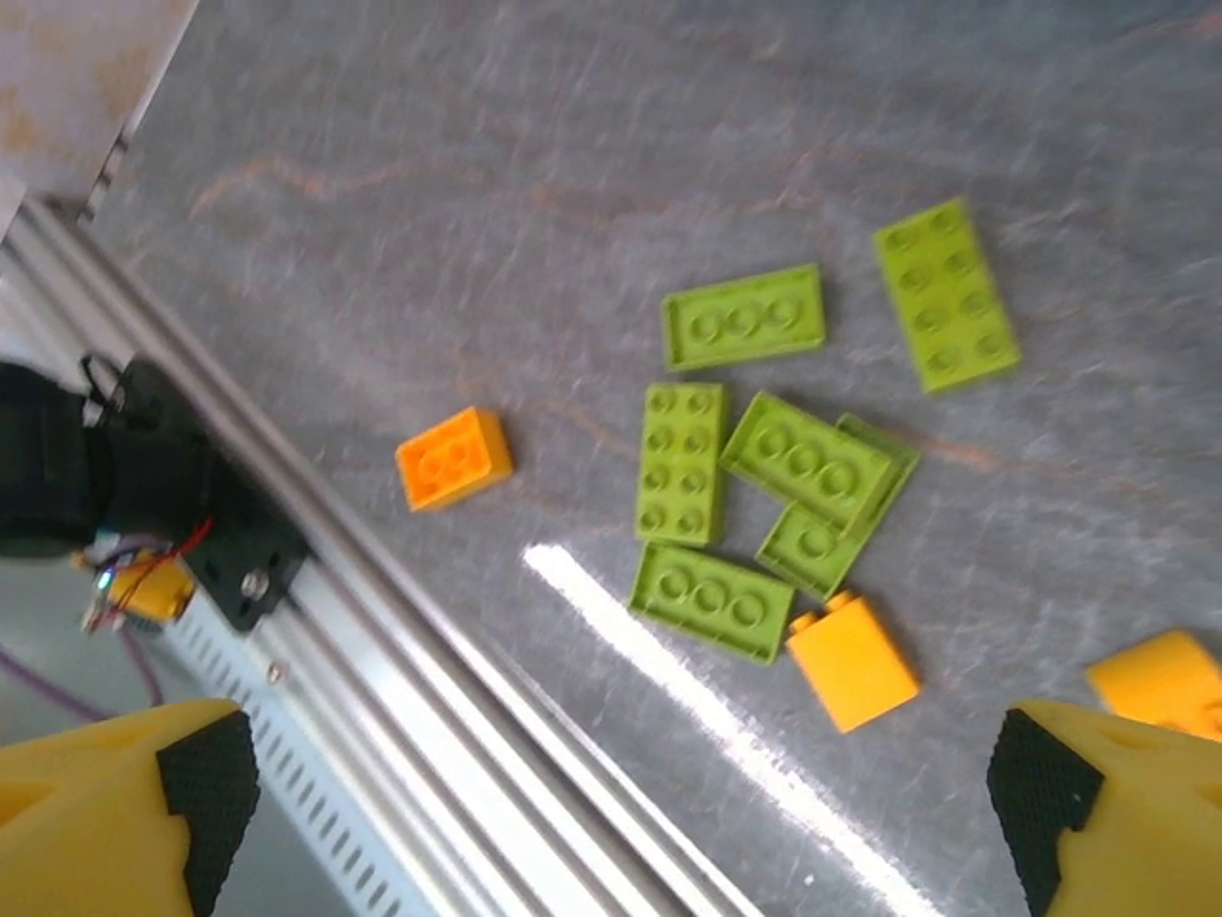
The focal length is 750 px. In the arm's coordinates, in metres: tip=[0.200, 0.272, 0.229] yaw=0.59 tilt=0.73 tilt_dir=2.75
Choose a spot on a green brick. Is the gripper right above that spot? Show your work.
Green brick: at (722, 602)
Where the gripper would land: (864, 613)
Offset right in the picture ≈ -0.054 m
Offset up in the picture ≈ 0.002 m
Picture right, in the arm's axes = (cos(yaw), sin(yaw)) = (cos(0.59), sin(0.59)) = (0.831, 0.556)
Picture up, in the arm's axes = (-sin(yaw), cos(yaw)) = (-0.556, 0.831)
Move = offset right * picture right + offset up * picture up = -0.054 * (0.831, 0.556) + 0.002 * (-0.556, 0.831) = (-0.046, -0.028) m
Target = tip + move = (0.200, 0.272) + (-0.046, -0.028) = (0.154, 0.244) m
Length of the move = sqrt((-0.046)^2 + (-0.028)^2) = 0.054 m
Lined up (within 0.02 m)? 0.054 >= 0.02, so no
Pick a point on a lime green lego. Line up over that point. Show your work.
Lime green lego: at (944, 295)
Where the gripper would land: (864, 613)
Offset right in the picture ≈ 0.034 m
Offset up in the picture ≈ 0.112 m
Picture right, in the arm's axes = (cos(yaw), sin(yaw)) = (cos(0.59), sin(0.59)) = (0.831, 0.556)
Picture up, in the arm's axes = (-sin(yaw), cos(yaw)) = (-0.556, 0.831)
Move = offset right * picture right + offset up * picture up = 0.034 * (0.831, 0.556) + 0.112 * (-0.556, 0.831) = (-0.034, 0.112) m
Target = tip + move = (0.200, 0.272) + (-0.034, 0.112) = (0.166, 0.384) m
Length of the move = sqrt((-0.034)^2 + 0.112^2) = 0.117 m
Lined up already (within 0.02 m)? 0.117 >= 0.02, so no
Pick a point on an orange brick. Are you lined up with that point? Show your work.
Orange brick: at (461, 457)
Where the gripper would land: (864, 613)
Offset right in the picture ≈ -0.177 m
Offset up in the picture ≈ 0.067 m
Picture right, in the arm's axes = (cos(yaw), sin(yaw)) = (cos(0.59), sin(0.59)) = (0.831, 0.556)
Picture up, in the arm's axes = (-sin(yaw), cos(yaw)) = (-0.556, 0.831)
Move = offset right * picture right + offset up * picture up = -0.177 * (0.831, 0.556) + 0.067 * (-0.556, 0.831) = (-0.184, -0.043) m
Target = tip + move = (0.200, 0.272) + (-0.184, -0.043) = (0.016, 0.229) m
Length of the move = sqrt((-0.184)^2 + (-0.043)^2) = 0.189 m
Lined up (within 0.02 m)? 0.189 >= 0.02, so no
